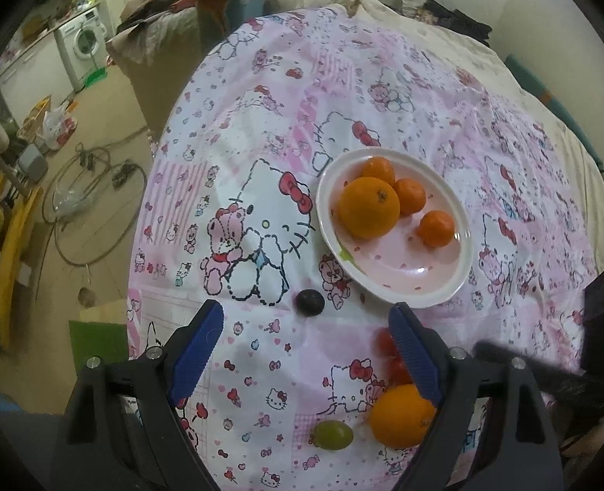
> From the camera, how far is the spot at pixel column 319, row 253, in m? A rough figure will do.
0.22 m from the camera.
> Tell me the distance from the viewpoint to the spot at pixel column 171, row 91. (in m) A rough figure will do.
About 0.53 m from the camera.
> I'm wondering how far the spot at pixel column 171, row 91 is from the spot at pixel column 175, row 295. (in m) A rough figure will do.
Roughly 0.67 m in a straight line.
